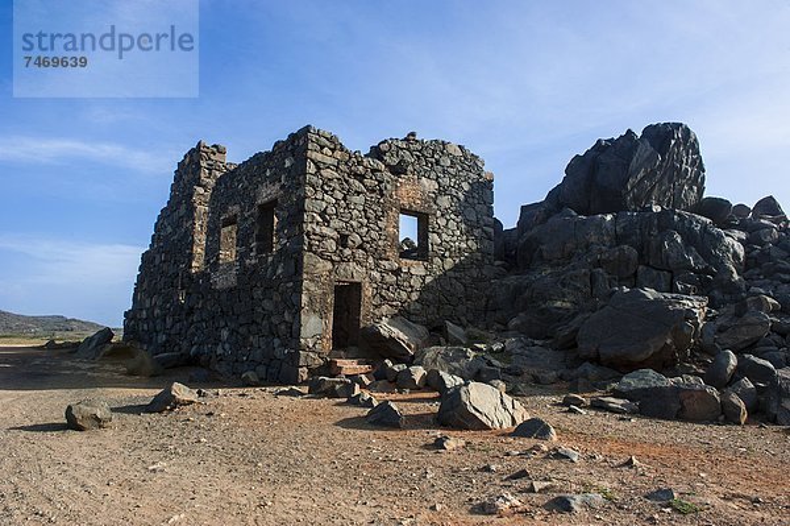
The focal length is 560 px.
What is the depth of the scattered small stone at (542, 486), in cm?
456.2
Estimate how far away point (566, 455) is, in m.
5.475
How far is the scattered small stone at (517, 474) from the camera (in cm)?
492.2
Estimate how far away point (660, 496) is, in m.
4.291
